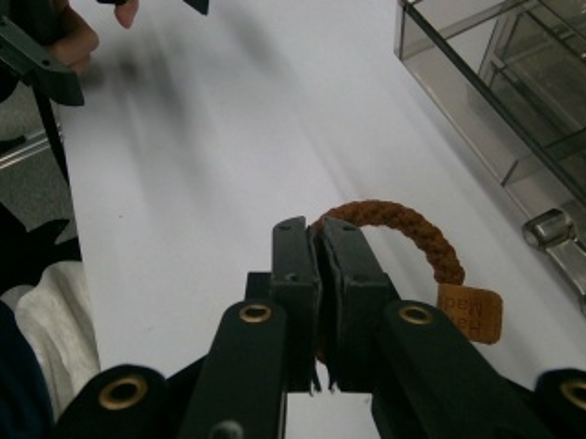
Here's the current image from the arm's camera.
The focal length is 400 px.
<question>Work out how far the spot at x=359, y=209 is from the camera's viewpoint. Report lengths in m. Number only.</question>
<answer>0.095</answer>
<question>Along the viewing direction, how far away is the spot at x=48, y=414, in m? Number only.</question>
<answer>0.304</answer>
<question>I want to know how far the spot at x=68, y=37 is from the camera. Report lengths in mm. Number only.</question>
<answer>259</answer>
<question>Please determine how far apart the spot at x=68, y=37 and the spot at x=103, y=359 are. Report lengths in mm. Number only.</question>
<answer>211</answer>
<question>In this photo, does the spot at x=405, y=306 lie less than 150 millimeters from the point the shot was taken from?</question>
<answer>Yep</answer>
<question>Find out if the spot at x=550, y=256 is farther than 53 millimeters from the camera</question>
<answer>Yep</answer>
